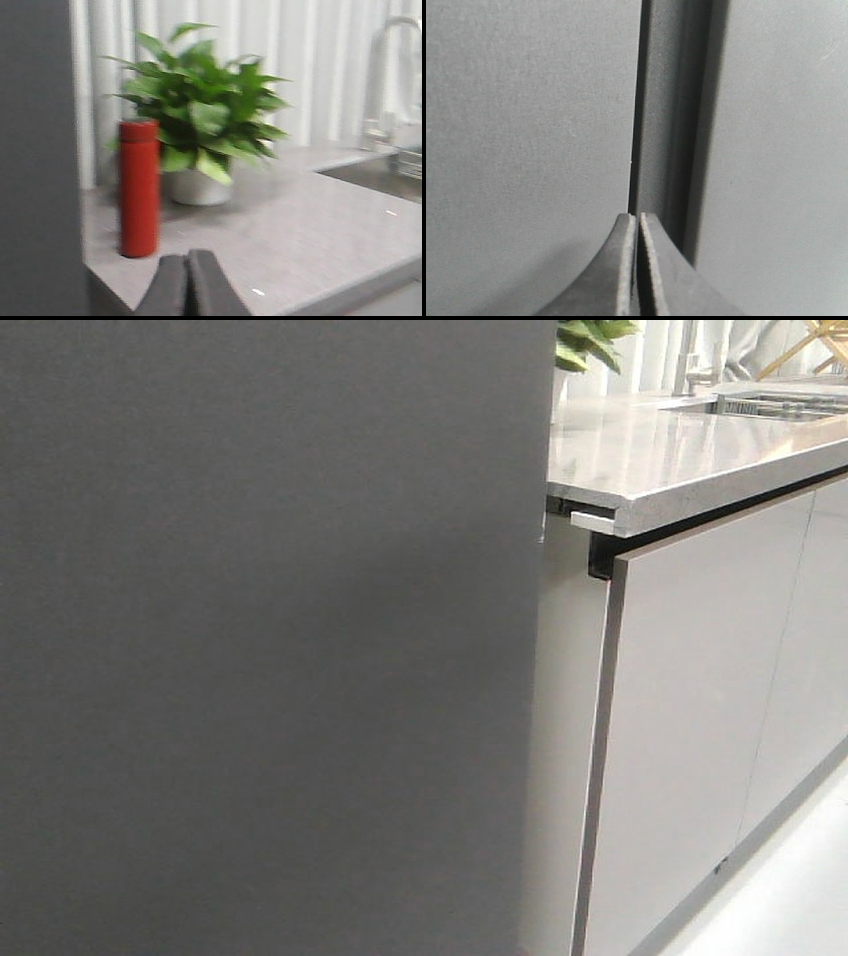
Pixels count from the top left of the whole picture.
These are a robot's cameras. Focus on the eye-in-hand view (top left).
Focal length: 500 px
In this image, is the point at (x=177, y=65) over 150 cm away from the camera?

nope

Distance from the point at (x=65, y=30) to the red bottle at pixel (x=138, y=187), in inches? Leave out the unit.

17.7

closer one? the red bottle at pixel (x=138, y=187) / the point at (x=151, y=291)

point at (x=151, y=291)

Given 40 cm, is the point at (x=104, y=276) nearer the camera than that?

nope

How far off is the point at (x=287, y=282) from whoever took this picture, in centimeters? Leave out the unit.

73.6

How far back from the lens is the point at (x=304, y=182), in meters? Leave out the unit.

1.201

